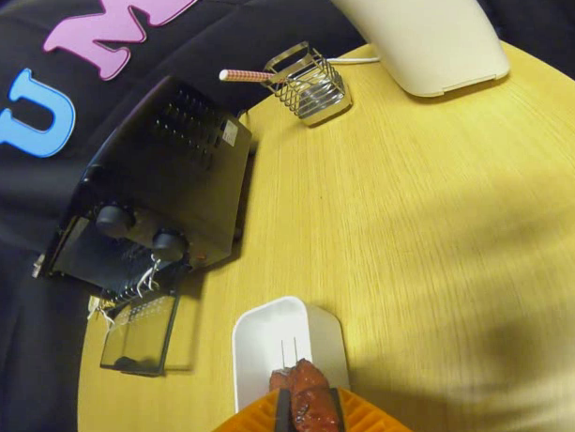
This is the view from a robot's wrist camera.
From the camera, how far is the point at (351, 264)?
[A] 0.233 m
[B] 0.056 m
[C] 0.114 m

A

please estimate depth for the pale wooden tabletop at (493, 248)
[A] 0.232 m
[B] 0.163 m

B

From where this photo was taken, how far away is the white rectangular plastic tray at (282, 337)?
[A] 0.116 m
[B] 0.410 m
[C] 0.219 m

C

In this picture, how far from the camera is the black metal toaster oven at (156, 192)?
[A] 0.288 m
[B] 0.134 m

A

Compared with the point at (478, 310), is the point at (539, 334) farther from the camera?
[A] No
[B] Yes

A

